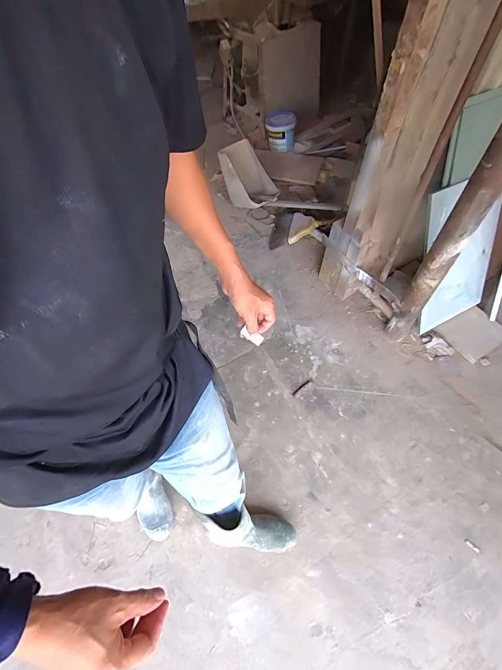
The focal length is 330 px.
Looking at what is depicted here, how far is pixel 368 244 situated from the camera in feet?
4.420

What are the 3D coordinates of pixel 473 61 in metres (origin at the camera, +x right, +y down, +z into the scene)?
(0.560, -0.688, 0.832)

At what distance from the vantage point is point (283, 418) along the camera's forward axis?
1.271 meters

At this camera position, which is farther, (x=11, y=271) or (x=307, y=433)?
(x=307, y=433)

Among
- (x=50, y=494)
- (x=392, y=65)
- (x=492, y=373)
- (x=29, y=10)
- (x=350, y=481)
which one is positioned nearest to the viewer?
(x=29, y=10)

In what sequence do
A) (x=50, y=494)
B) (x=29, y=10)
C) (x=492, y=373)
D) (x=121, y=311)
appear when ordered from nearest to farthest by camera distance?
1. (x=29, y=10)
2. (x=121, y=311)
3. (x=50, y=494)
4. (x=492, y=373)

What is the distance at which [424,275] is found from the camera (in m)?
1.158

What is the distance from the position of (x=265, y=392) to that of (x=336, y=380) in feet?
0.982

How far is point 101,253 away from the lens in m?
0.227

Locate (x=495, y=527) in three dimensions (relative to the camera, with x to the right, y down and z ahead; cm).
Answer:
(76.7, 60.2, 103.5)

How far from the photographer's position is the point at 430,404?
1284mm

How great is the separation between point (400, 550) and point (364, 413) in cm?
44.5

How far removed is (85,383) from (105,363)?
27mm

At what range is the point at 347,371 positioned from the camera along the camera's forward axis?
1393 millimetres

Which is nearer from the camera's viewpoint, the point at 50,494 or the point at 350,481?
the point at 50,494

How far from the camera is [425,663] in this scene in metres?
0.864

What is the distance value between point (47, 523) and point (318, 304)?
1.356 metres

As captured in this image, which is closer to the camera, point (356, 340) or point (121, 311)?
point (121, 311)

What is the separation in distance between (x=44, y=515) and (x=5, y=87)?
4.377 feet

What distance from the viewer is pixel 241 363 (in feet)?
4.705

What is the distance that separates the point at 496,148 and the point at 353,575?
1.202 meters

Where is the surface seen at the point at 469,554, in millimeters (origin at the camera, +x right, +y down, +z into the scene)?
(655, 655, 990)

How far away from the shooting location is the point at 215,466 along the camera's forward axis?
0.658 metres
